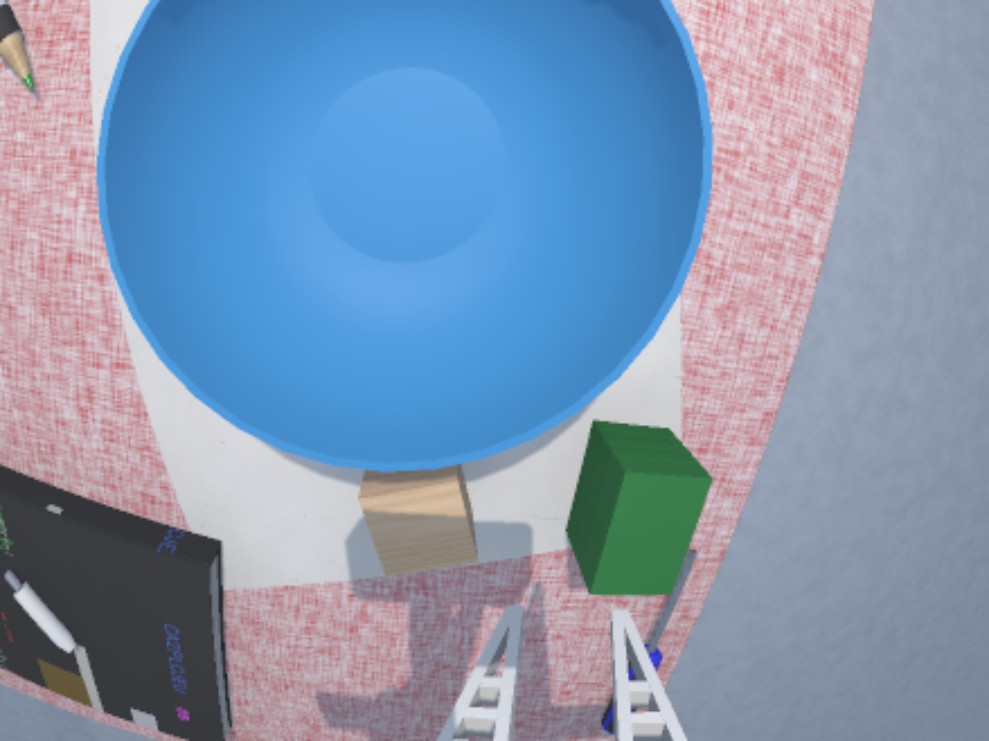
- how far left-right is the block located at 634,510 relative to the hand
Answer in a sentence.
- With respect to the gripper tips, the lateral displacement of the block located at 634,510 is 0.023 m to the right.
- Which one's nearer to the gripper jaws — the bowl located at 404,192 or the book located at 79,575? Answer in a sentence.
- Between the bowl located at 404,192 and the book located at 79,575, the closer to the fingers is the bowl.
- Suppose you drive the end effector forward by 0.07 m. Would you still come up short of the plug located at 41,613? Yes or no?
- no
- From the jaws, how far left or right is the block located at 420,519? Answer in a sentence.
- The left-right offset of the block located at 420,519 with respect to the end effector is 0.054 m to the left.
